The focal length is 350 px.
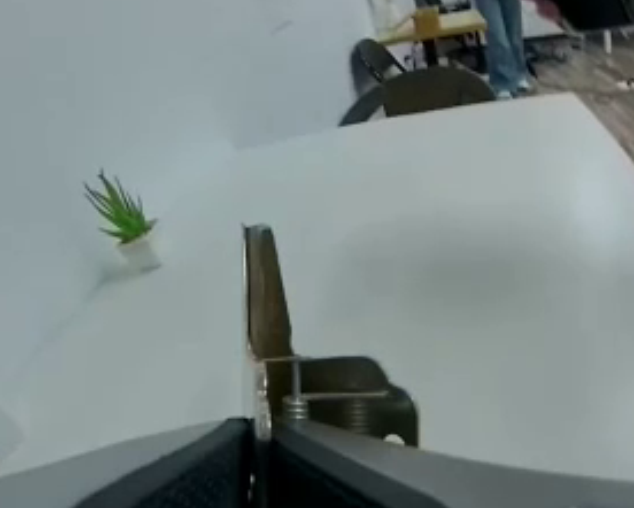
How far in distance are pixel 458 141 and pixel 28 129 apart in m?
0.545

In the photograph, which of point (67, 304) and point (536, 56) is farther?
point (536, 56)

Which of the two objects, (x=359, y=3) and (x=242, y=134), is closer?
(x=242, y=134)

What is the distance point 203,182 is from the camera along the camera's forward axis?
58.9 cm

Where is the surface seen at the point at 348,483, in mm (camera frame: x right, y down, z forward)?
(8, 50, 69)

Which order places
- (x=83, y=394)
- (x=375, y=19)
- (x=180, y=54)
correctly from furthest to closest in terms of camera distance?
1. (x=375, y=19)
2. (x=180, y=54)
3. (x=83, y=394)

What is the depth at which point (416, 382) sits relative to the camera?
20.8 centimetres

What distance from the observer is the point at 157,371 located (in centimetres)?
26.7

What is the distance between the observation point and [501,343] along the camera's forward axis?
0.694 ft

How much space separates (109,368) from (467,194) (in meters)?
0.392

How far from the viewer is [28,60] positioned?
1.007 feet

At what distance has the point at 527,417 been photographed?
172 mm

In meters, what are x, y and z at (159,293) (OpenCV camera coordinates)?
(-0.174, 0.044, 0.357)

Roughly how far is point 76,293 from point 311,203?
0.326 m

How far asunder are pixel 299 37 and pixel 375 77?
495 millimetres

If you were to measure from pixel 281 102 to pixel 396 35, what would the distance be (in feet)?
3.775

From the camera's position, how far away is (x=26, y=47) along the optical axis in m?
0.301

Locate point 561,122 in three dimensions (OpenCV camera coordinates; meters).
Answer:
(0.317, -0.163, 0.396)

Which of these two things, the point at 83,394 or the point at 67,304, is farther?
the point at 67,304

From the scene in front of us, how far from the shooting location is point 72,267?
1.234ft

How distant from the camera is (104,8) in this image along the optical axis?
1.309ft

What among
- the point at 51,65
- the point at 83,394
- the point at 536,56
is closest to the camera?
the point at 83,394

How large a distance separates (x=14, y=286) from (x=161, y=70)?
422 millimetres
